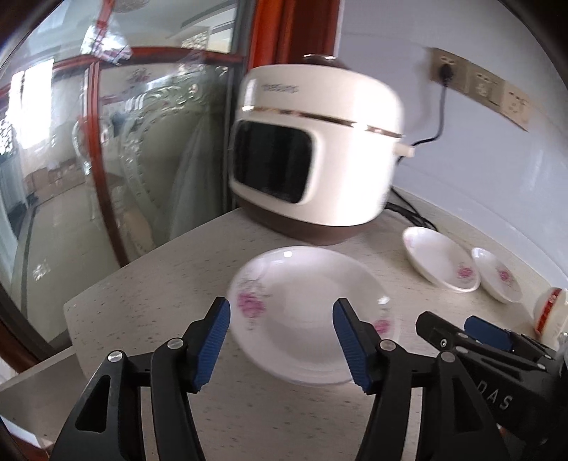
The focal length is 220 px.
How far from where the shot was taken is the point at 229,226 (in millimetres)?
302

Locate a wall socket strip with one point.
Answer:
(479, 84)

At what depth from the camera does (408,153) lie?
0.22 m

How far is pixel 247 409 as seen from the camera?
0.12 m

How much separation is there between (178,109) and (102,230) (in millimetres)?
367

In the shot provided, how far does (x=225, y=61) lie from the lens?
0.32 m

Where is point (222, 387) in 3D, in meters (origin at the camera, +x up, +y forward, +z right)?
(-0.107, 0.133, -0.043)

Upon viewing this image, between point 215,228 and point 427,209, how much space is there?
0.44 m

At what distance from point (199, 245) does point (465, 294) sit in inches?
15.20

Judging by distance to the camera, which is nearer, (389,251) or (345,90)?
(345,90)

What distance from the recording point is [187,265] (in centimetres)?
23.2

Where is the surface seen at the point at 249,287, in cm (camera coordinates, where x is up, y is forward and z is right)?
(-3.9, 19.0, -2.8)

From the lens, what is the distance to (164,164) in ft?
1.78

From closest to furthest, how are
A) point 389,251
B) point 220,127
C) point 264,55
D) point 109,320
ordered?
point 109,320, point 389,251, point 264,55, point 220,127

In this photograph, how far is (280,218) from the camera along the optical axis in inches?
10.23

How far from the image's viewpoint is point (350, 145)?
197 mm

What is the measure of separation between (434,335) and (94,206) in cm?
48.6

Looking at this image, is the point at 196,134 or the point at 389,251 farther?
the point at 196,134

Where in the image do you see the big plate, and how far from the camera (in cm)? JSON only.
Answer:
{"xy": [312, 312], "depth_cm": 19.8}
